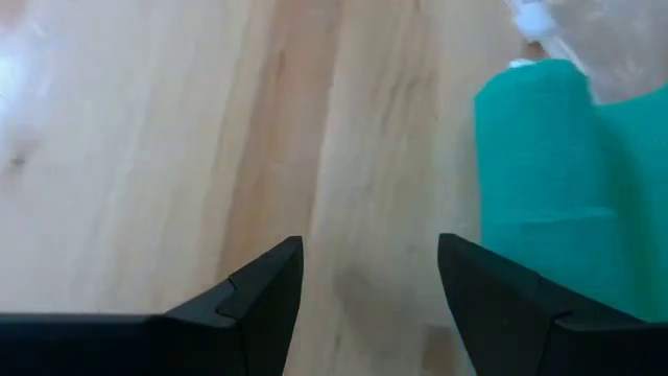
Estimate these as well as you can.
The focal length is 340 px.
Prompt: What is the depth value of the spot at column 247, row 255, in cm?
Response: 12.3

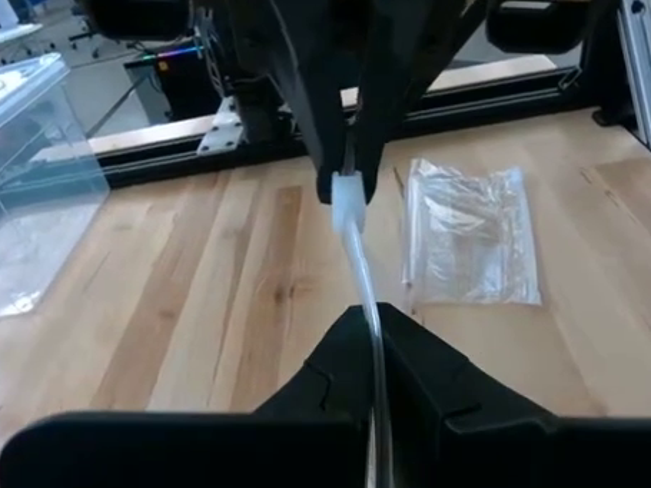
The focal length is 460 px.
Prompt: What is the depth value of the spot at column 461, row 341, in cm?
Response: 29.5

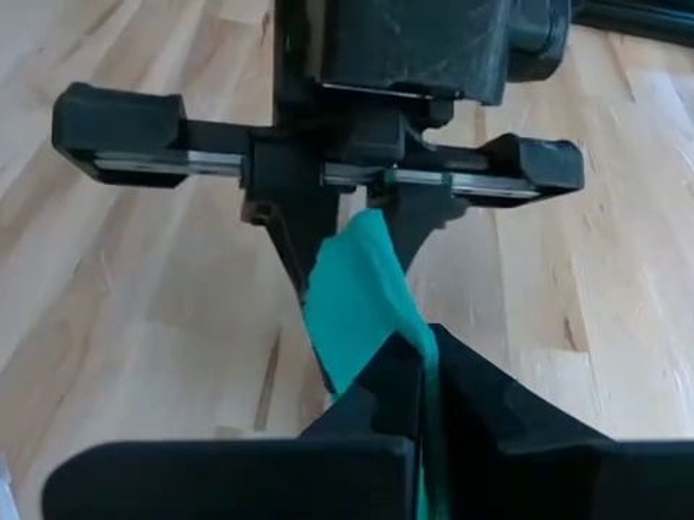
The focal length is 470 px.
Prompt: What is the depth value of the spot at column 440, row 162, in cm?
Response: 16.9

